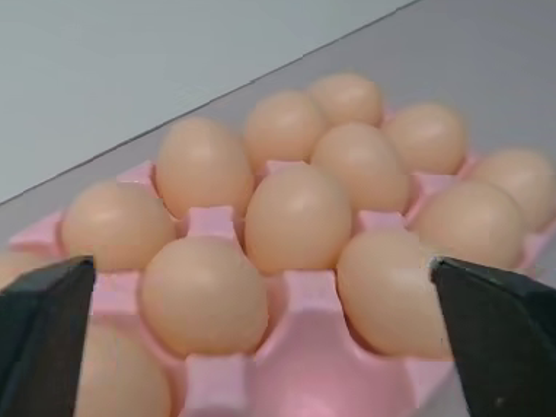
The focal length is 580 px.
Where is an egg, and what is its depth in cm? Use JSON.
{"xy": [201, 292], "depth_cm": 17.1}
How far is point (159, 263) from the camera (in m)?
0.17
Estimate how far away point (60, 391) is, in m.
0.08
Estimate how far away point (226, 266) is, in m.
0.18
